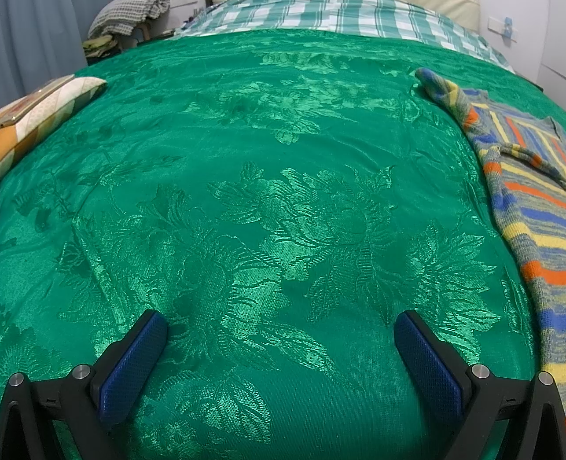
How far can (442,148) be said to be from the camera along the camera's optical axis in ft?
0.598

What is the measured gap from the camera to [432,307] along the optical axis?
0.099 m

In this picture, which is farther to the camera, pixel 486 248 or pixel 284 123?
pixel 284 123

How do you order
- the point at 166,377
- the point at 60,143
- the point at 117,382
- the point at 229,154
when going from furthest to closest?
the point at 60,143 → the point at 229,154 → the point at 166,377 → the point at 117,382

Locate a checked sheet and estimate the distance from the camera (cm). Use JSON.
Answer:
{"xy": [327, 14], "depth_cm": 100.5}

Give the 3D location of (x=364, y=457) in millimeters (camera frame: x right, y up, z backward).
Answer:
(27, -74, -62)

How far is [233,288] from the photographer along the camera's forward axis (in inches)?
4.27

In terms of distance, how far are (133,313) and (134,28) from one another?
230.0cm

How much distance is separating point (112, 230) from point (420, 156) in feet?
0.690

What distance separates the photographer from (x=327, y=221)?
0.132m

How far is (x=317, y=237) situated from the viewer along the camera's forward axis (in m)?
0.125

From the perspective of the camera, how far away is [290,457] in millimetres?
64

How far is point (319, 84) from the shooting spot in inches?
10.66

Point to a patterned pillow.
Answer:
[41, 119]

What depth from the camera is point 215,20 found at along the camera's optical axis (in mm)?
1175

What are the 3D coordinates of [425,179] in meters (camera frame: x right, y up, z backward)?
(0.095, 0.034, -0.161)

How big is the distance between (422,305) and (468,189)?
0.103 meters

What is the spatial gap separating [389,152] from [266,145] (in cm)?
8.8
